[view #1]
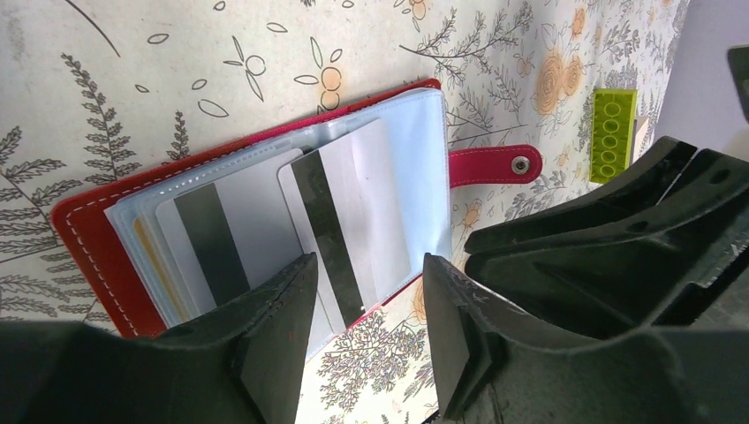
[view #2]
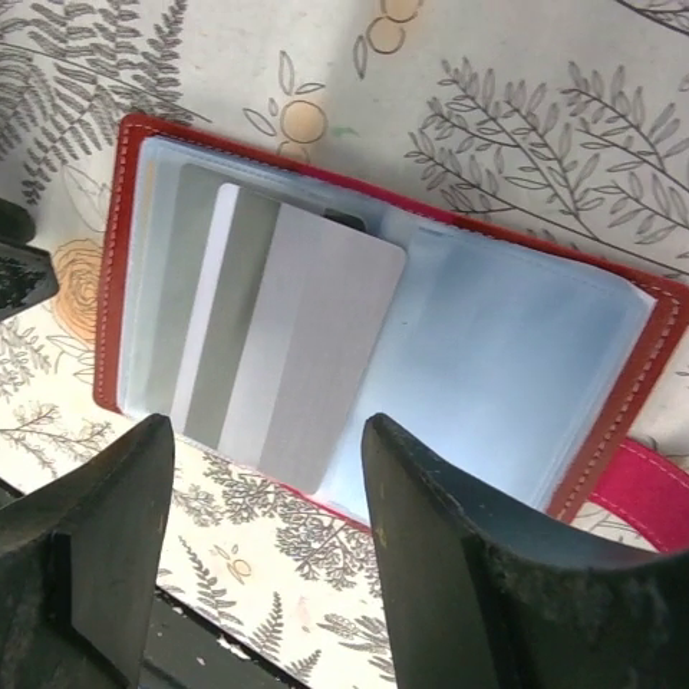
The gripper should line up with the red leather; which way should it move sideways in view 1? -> left
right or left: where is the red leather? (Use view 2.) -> right
